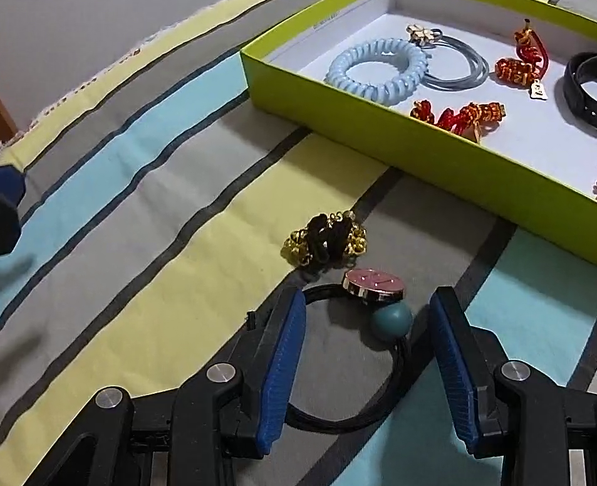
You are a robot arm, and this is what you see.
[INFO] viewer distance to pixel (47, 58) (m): 0.935
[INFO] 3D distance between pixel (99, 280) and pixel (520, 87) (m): 0.229
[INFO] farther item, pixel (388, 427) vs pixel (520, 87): pixel (520, 87)
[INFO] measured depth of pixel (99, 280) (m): 0.155
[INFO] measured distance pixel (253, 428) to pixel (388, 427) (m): 0.050
